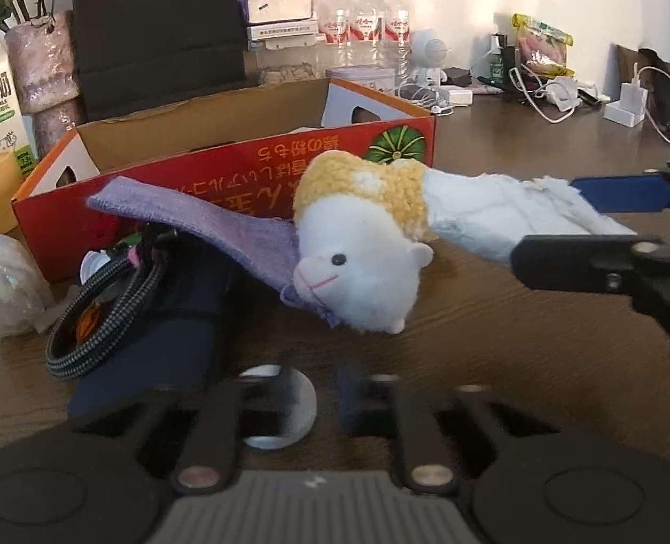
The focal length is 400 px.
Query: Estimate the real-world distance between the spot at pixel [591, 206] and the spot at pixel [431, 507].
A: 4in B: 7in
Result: B
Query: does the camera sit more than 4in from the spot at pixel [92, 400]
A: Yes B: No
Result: A
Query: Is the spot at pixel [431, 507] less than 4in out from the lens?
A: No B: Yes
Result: B
